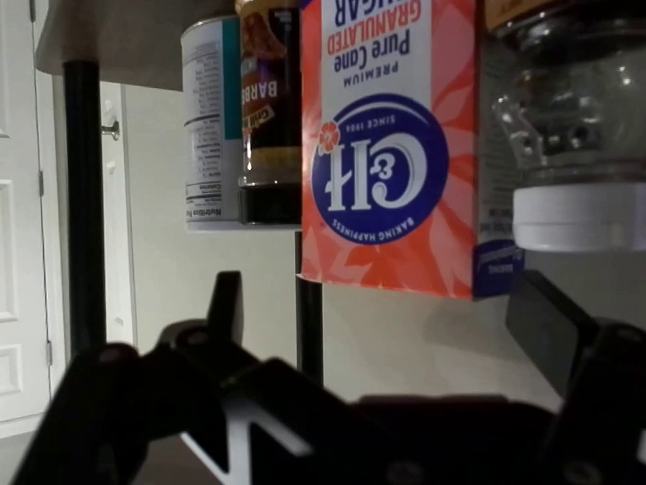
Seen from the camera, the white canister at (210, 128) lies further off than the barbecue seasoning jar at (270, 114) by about 5.3 cm.
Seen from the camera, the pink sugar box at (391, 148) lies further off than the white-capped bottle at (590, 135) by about 5.5 cm.
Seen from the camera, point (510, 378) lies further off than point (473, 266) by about 34.2 cm.
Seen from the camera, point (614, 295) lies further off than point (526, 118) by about 28.6 cm.
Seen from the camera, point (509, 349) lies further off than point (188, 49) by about 18.6 cm.
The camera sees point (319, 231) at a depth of 23.0 cm.
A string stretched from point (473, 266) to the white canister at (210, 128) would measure 20.4 cm.
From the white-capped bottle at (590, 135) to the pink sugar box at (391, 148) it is 7.3 cm.
